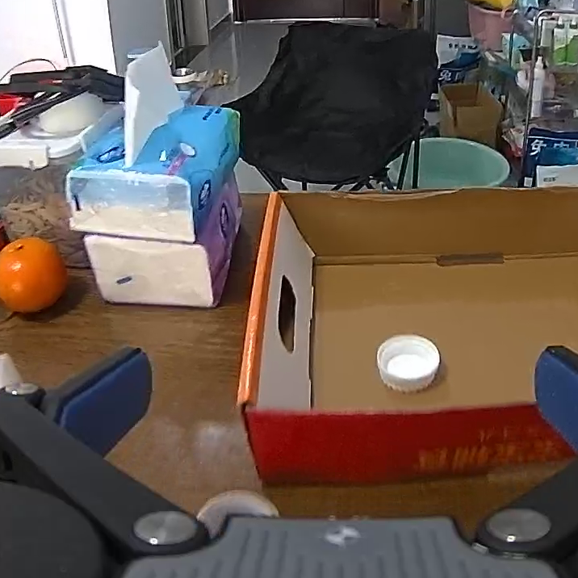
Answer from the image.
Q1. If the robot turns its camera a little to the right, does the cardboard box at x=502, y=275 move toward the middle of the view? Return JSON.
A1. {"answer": "yes"}

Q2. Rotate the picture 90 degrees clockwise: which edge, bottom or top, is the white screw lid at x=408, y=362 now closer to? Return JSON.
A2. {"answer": "bottom"}

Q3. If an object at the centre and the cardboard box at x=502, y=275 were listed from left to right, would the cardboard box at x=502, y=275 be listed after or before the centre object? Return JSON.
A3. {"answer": "after"}

